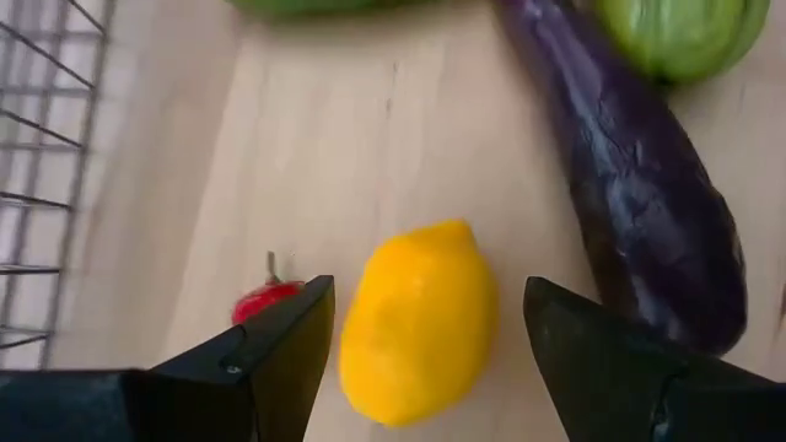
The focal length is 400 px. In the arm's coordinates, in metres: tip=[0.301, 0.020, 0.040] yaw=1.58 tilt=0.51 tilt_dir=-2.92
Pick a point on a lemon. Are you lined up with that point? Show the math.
Lemon: pixel (418, 322)
Spot straight below the gripper: (435, 292)
Error right in the picture ~ -0.005 m
Error up in the picture ~ -0.009 m
Picture right, in the arm's axes = (cos(yaw), sin(yaw)) = (cos(1.58), sin(1.58)) = (-0.009, 1.000)
Picture up, in the arm's axes = (-sin(yaw), cos(yaw)) = (-1.000, -0.009)
Move = error right * picture right + error up * picture up = -0.005 * (-0.009, 1.000) + (-0.009) * (-1.000, -0.009) = (0.009, -0.005) m
New position = tip + move = (0.301, 0.020) + (0.009, -0.005) = (0.310, 0.015) m
Length of the move = sqrt(0.009**2 + (-0.005)**2) = 0.010 m
Lined up (within 0.02 m)? 0.010 < 0.02, so yes
